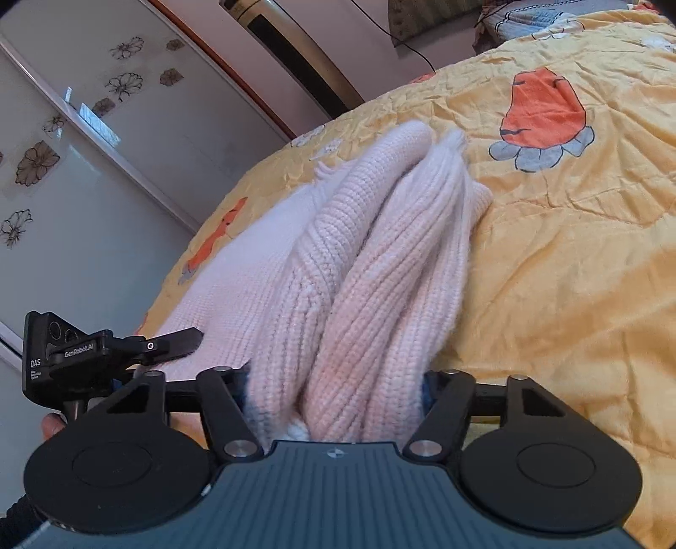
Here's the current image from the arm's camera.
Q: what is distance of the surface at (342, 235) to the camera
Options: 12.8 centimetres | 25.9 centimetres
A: 12.8 centimetres
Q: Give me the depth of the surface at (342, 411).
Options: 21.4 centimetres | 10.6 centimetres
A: 10.6 centimetres
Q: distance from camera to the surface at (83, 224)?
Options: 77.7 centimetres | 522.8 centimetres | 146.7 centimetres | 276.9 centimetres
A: 77.7 centimetres
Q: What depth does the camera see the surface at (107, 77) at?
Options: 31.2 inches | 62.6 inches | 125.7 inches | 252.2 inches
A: 31.2 inches
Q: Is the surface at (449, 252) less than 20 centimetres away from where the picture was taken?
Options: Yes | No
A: Yes
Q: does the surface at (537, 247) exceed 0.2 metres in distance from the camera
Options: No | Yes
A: No
